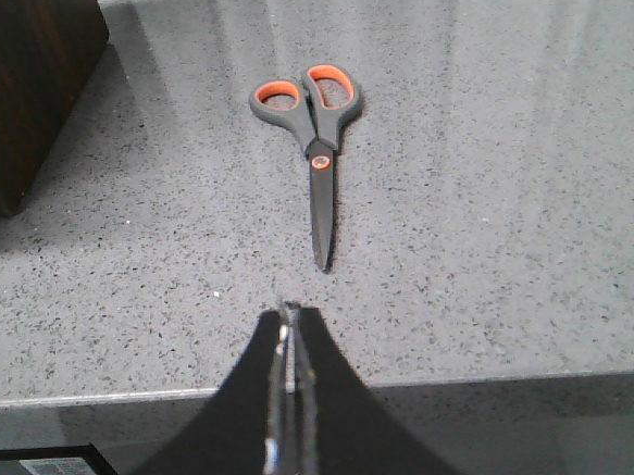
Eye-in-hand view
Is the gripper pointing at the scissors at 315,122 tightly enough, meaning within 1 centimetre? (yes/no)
No
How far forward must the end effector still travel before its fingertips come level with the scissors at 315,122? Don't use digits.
Twenty-six centimetres
